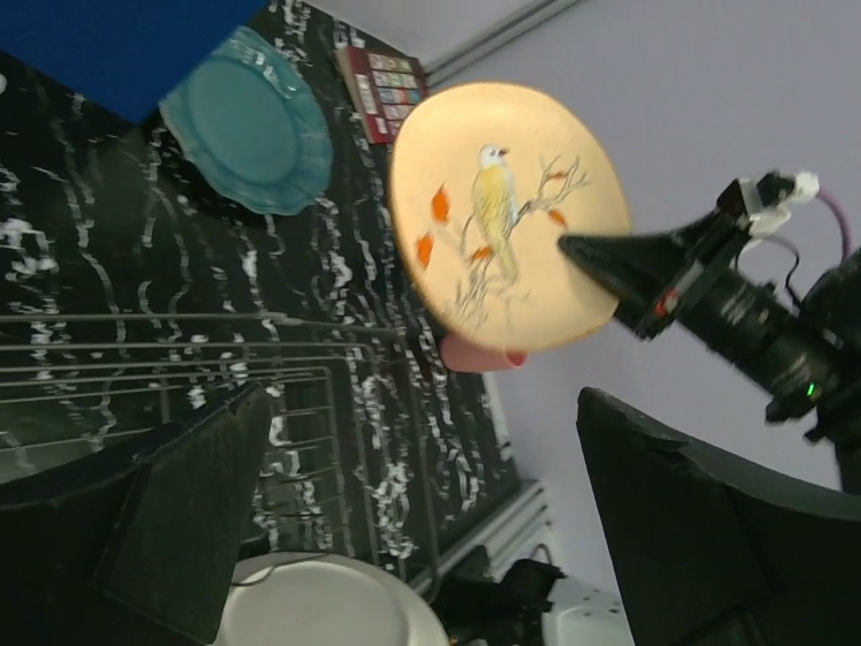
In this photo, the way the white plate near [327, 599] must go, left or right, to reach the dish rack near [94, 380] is left.
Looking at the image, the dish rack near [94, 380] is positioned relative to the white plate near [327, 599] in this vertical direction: up.
